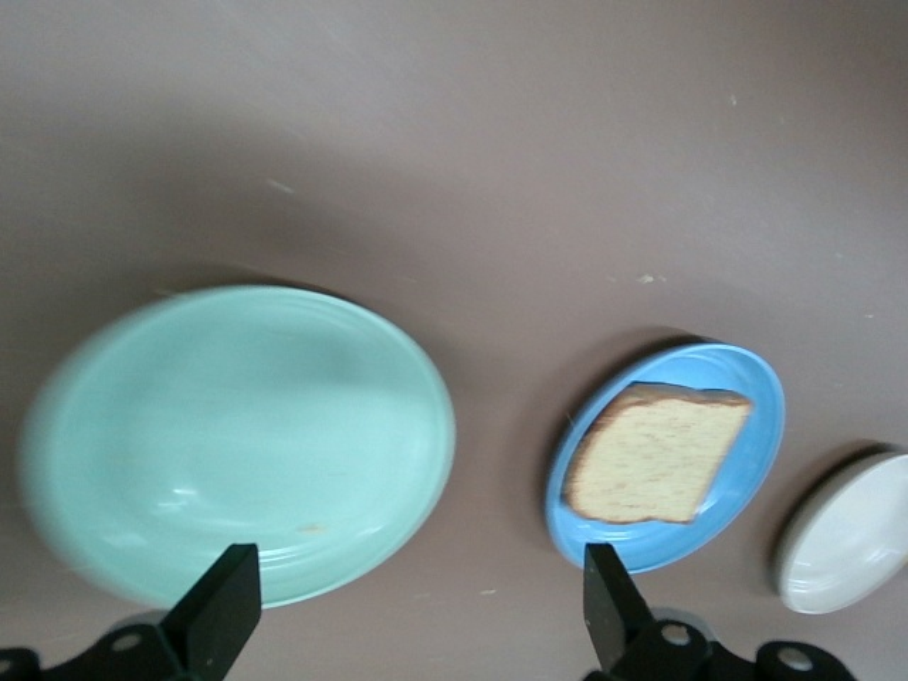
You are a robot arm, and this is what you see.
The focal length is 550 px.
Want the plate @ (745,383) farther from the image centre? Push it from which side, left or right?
left
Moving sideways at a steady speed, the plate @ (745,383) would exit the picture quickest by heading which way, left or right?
right
